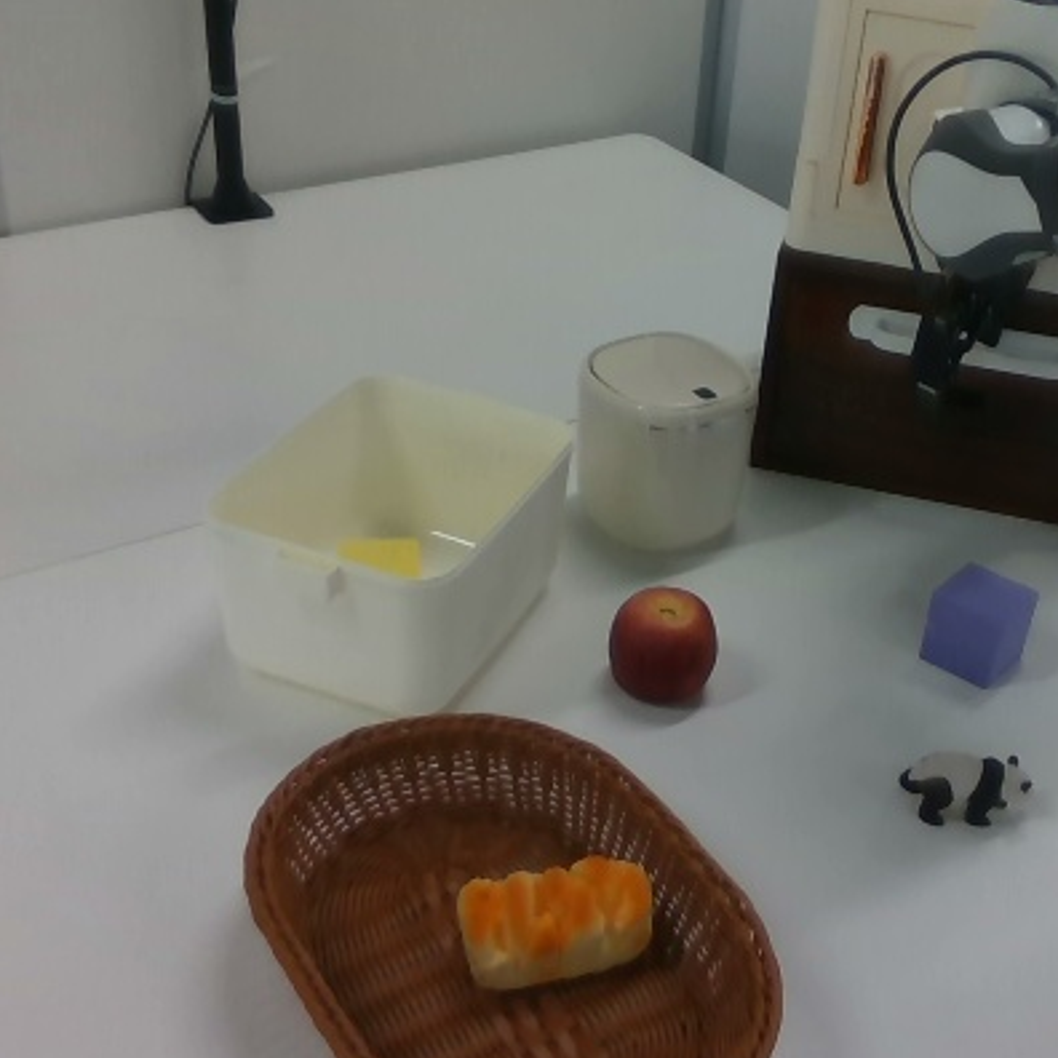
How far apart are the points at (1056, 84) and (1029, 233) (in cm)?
14.8
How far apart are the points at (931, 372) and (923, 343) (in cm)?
2.8
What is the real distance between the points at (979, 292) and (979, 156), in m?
0.231
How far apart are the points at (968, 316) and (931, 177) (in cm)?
22.6
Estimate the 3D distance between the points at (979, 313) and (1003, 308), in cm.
8.2
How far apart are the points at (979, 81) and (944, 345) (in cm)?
20.2
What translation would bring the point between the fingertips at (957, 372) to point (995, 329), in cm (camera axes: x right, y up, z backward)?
3.1, 3.5, -0.8
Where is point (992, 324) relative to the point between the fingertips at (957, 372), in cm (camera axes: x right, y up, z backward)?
2.9, 3.9, -0.6
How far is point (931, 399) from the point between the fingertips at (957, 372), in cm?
5.7
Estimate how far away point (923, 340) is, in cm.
119.7
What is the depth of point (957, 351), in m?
1.221
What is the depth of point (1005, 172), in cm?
94.0
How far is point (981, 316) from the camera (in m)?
1.212
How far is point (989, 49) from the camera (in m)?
1.043
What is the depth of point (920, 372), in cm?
121.8
